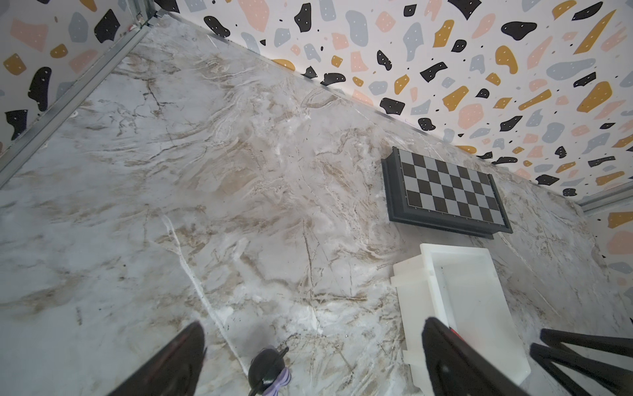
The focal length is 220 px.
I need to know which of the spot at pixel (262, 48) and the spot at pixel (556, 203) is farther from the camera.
The spot at pixel (556, 203).
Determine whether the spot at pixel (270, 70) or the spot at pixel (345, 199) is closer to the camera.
The spot at pixel (345, 199).
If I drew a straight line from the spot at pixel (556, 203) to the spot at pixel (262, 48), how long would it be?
81.3 centimetres.
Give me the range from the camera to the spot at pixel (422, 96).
48.6 centimetres.
